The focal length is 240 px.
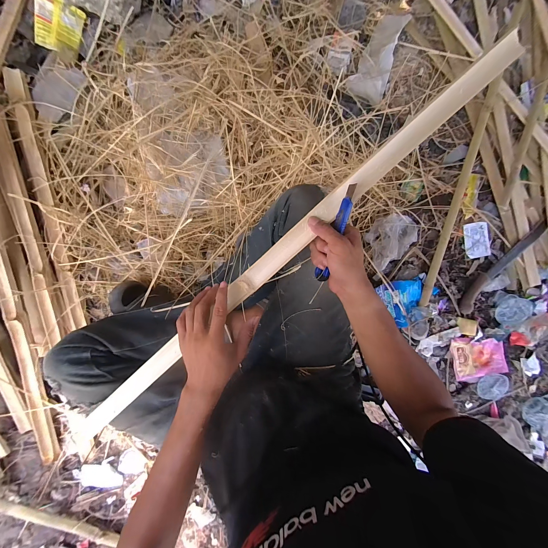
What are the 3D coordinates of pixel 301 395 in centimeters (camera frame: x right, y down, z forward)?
(4.8, 21.4, 42.4)

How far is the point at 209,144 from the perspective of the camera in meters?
0.60

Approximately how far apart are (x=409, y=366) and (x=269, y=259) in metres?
0.27

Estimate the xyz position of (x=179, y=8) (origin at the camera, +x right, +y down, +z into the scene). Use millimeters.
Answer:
(-262, -737, 670)

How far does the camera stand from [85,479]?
2.168 feet

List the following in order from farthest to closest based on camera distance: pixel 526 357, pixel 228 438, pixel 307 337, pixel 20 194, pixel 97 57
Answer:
pixel 526 357 > pixel 97 57 > pixel 20 194 > pixel 307 337 > pixel 228 438

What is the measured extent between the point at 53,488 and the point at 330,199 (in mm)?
995

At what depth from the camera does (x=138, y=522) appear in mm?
325

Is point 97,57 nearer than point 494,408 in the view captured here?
Yes

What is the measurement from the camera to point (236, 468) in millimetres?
380

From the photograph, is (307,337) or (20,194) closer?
(307,337)

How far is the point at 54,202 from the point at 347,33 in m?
0.92

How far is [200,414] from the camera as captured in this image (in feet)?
1.16

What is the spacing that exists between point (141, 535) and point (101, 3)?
1086mm

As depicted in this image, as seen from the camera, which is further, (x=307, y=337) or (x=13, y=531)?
(x=13, y=531)

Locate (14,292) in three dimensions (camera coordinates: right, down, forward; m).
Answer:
(-0.626, 0.046, 0.581)

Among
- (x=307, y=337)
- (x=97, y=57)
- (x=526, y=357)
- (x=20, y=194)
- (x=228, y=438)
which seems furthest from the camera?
(x=526, y=357)

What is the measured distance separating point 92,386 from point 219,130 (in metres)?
0.62

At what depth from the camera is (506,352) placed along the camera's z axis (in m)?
0.74

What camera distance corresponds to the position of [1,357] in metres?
0.60

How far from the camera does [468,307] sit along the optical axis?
0.72 meters

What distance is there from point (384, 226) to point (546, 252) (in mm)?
490

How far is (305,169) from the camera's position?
588 mm
